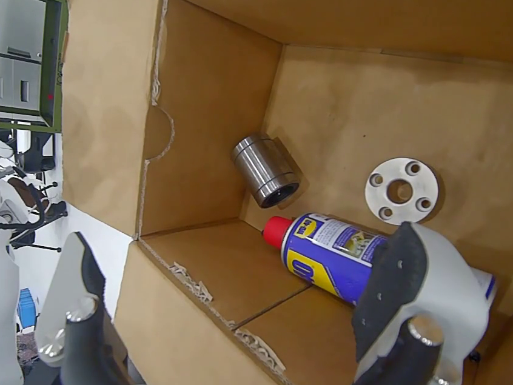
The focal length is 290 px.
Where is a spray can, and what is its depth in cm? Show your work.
Pixel: (327, 251)
Opposite edges: (304, 279), (332, 218)
Span in the image = sqrt((332 - 304)**2 + (279 - 218)**2) = 67 px
Actual span ~ 6.2 cm
Distance from the camera = focal length * actual span / span in the image = 290 * 6.2 / 67 = 26.8 cm
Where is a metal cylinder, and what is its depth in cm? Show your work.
Pixel: (257, 157)
Opposite edges: (244, 138), (283, 199)
Span in the image = sqrt((283 - 244)**2 + (199 - 138)**2) = 72 px
Actual span ~ 8.2 cm
Distance from the camera = focal length * actual span / span in the image = 290 * 8.2 / 72 = 33.0 cm
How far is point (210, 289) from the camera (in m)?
0.253
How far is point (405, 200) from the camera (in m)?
0.249
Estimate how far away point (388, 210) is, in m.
0.254
